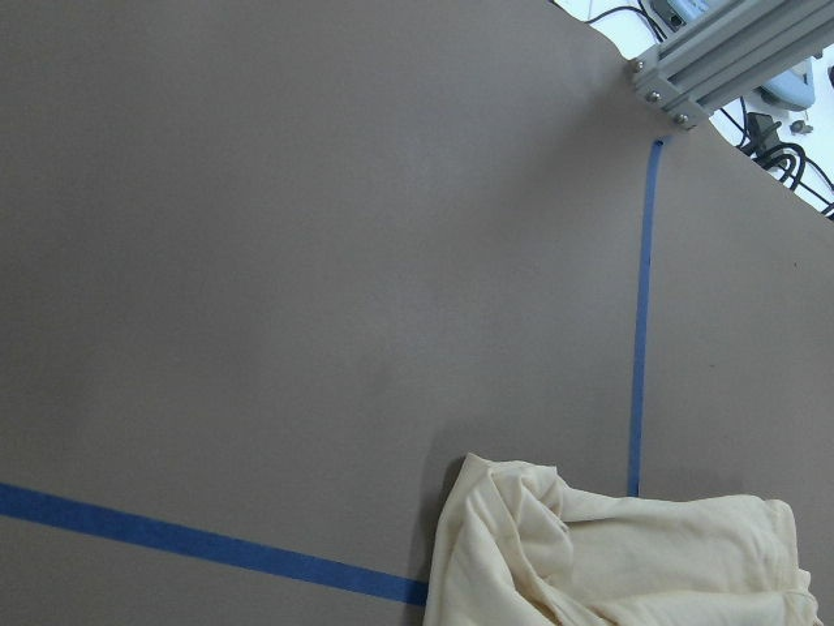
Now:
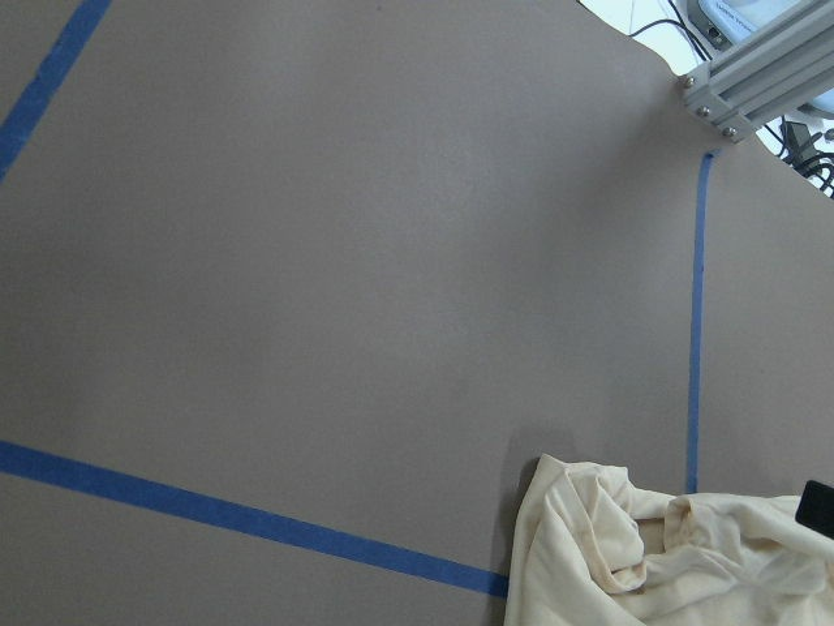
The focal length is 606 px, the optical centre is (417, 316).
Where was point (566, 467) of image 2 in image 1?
[491, 467]
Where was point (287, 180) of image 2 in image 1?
[187, 163]
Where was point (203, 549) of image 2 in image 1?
[76, 561]
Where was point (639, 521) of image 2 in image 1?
[570, 523]
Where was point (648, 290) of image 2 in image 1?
[590, 281]
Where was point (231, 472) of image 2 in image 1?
[111, 477]
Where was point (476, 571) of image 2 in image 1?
[392, 579]
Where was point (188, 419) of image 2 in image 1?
[62, 420]
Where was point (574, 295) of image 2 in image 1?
[508, 286]
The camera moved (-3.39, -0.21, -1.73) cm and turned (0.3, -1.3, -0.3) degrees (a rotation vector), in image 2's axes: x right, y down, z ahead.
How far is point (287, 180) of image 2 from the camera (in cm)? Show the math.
Same point in image 1: (187, 163)
Lens distortion: small
Without the rotation = (187, 163) rotated by (-0.3, 1.3, 0.3) degrees = (204, 166)
Disparity in x = 204 - 287 = -83 px
Pixels from centre = 204 - 417 = -213 px
Depth = (focal length · move right - pixels from centre · move ahead) / disparity = (606 · (-3.39) - (-213) · (-1.73)) / (-83) = (-2054.34 - 368.49) / (-83) = -2422.83 / (-83) = 29.2 cm
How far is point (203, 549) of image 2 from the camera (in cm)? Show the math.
Same point in image 1: (76, 561)
Lens distortion: small
Without the rotation = (76, 561) rotated by (-0.3, 1.3, 0.3) degrees = (92, 560)
Disparity in x = 92 - 203 = -111 px
Pixels from centre = 92 - 417 = -325 px
Depth = (focal length · move right - pixels from centre · move ahead) / disparity = (606 · (-3.39) - (-325) · (-1.73)) / (-111) = (-2054.34 - 562.25) / (-111) = -2616.59 / (-111) = 23.6 cm
